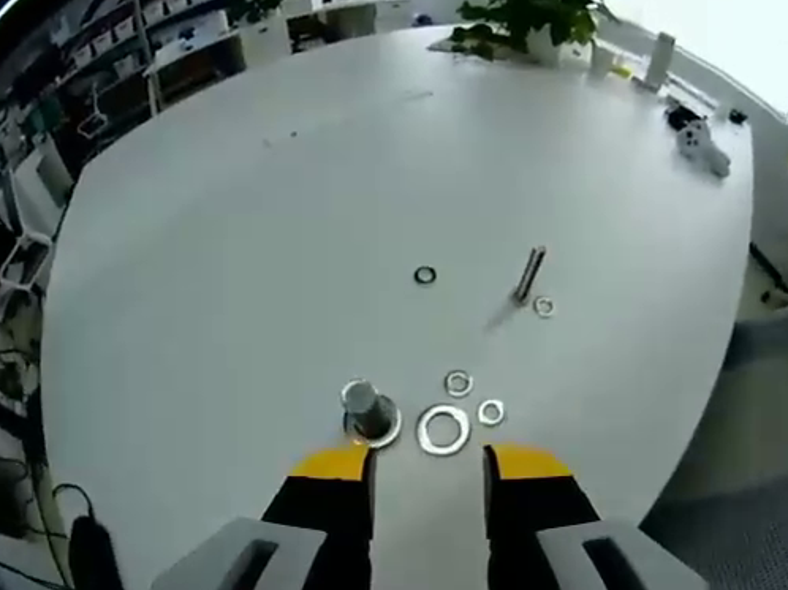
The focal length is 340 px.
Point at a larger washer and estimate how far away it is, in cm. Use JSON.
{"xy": [440, 410], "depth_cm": 21.5}
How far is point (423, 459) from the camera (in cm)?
19.7
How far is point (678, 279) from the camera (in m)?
0.284
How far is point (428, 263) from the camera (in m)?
0.287
